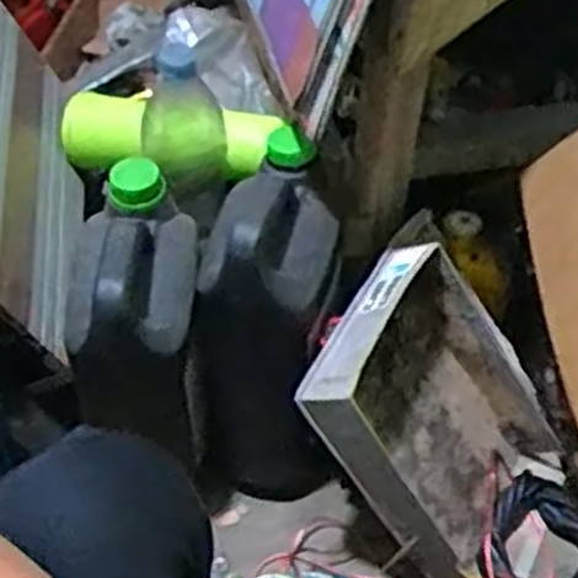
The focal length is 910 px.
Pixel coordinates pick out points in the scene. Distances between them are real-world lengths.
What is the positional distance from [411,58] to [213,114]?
216mm

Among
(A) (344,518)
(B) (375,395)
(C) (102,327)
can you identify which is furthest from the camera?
(A) (344,518)

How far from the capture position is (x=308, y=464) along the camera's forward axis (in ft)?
3.064

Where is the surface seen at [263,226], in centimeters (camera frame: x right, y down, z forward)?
(-2.1, -5.1, 75.4)

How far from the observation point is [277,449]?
0.912 meters

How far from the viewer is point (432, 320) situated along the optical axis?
0.898 m

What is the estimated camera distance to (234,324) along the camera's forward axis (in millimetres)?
794

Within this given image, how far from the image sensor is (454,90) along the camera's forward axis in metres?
1.009

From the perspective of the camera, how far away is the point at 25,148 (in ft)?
3.131

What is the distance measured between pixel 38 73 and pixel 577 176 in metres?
0.619

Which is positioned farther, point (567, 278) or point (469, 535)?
point (469, 535)

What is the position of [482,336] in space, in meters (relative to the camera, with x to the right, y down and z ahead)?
(0.190, 0.047, 0.905)

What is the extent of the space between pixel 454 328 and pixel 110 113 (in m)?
0.459

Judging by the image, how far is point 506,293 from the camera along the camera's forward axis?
94.5 centimetres

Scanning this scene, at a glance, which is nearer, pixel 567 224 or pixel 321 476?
pixel 567 224

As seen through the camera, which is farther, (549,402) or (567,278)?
(549,402)

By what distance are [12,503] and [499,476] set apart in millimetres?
603

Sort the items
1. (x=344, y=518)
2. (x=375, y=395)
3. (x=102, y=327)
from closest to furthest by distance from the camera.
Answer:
(x=102, y=327) < (x=375, y=395) < (x=344, y=518)

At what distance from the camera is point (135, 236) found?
0.783m

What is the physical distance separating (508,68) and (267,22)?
31.0 centimetres

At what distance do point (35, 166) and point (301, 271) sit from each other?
0.338 m

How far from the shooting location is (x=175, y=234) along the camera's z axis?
32.30 inches

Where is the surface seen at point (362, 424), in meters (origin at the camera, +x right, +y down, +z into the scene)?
(0.059, 0.110, 0.740)
